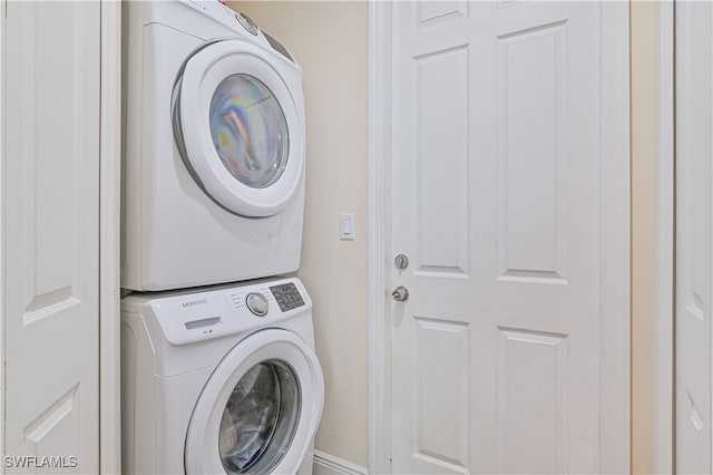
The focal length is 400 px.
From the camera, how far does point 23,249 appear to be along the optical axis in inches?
25.6

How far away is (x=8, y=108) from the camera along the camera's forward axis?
61 cm

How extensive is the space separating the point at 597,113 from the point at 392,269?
0.86 m

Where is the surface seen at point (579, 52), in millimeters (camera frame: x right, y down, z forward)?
(705, -582, 1251)

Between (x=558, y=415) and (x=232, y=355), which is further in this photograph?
(x=558, y=415)

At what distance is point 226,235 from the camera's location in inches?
46.5

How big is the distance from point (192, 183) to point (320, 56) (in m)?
0.91

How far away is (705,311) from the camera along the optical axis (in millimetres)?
777

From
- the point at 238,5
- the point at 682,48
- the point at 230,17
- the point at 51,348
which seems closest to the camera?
the point at 51,348

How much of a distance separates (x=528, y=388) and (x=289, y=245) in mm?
960

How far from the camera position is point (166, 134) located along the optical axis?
1.05 meters

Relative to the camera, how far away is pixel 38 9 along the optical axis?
0.68 metres

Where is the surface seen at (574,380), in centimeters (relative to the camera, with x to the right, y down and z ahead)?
(70, 46, 127)

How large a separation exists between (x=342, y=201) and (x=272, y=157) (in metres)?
0.37

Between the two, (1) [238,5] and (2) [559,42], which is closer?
(2) [559,42]

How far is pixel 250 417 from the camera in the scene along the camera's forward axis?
4.25ft

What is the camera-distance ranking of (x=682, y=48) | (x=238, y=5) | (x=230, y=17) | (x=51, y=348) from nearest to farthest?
(x=51, y=348) → (x=682, y=48) → (x=230, y=17) → (x=238, y=5)

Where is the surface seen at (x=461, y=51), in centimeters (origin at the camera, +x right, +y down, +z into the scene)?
(38, -67, 144)

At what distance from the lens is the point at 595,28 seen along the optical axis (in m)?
1.23

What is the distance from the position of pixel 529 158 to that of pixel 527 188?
4.0 inches

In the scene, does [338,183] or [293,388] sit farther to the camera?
[338,183]

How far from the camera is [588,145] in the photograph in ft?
4.08

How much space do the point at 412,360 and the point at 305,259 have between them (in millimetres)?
612
